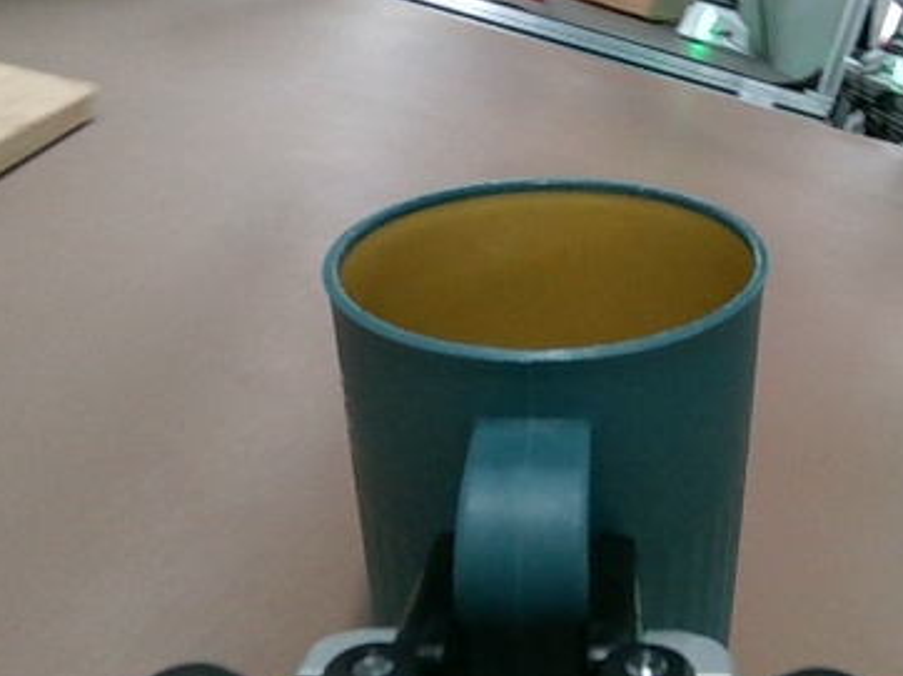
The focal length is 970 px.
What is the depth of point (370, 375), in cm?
15.2
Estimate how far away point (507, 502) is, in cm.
12.6
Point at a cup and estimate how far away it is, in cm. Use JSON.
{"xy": [552, 328], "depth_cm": 20.9}
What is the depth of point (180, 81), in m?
0.633
